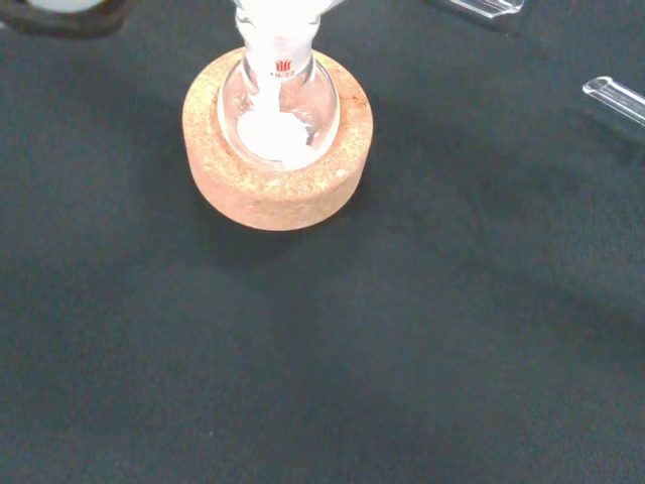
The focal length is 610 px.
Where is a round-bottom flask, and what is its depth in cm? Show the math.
Location: (278, 106)
Opposite edges: (223, 85), (337, 98)
Apparent size = √((337 - 223)² + (98 - 85)²) = 115 px
Real size ≈ 4.6 cm
Distance from the camera = focal length · real size / apparent size = 610 · 4.6 / 115 = 24.4 cm
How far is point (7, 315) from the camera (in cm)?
23.8
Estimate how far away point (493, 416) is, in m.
0.24
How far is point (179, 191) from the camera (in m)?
0.27
